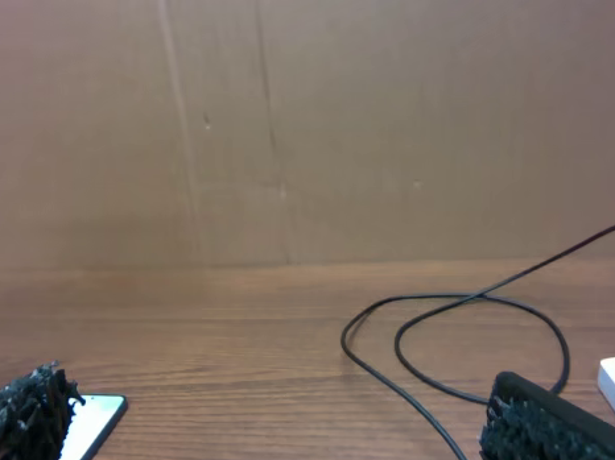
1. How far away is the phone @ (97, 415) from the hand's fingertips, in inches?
about 14.3in
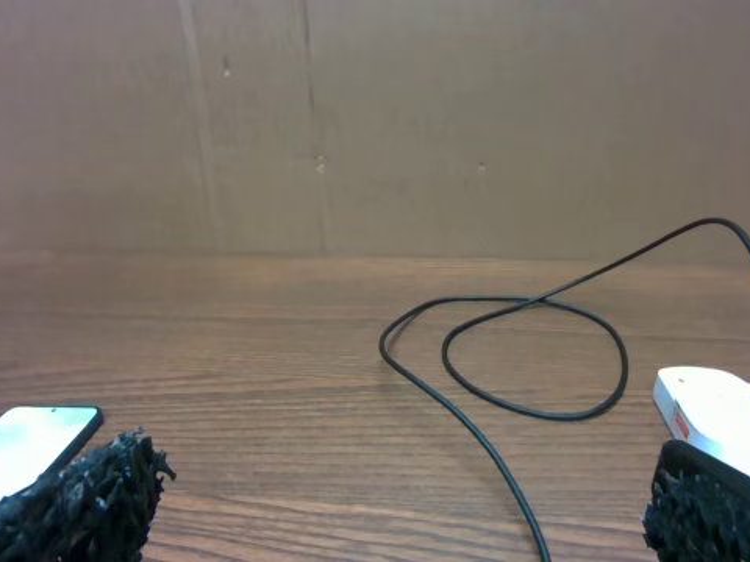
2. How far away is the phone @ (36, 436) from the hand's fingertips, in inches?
about 14.7in
